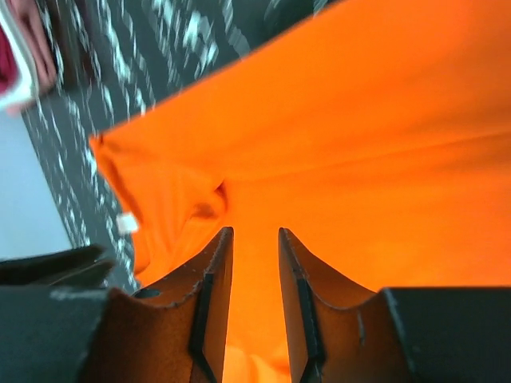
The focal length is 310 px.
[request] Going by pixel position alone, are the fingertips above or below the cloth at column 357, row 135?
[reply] In the shot, the fingertips are below the cloth at column 357, row 135.
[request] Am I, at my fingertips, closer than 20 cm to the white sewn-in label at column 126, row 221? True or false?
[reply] false
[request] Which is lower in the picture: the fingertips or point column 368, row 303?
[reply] Point column 368, row 303 is lower in the picture.
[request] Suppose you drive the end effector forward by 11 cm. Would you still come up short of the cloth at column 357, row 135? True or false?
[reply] false
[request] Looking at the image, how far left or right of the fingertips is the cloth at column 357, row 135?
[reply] 6.8 cm right to line up with the cloth at column 357, row 135.
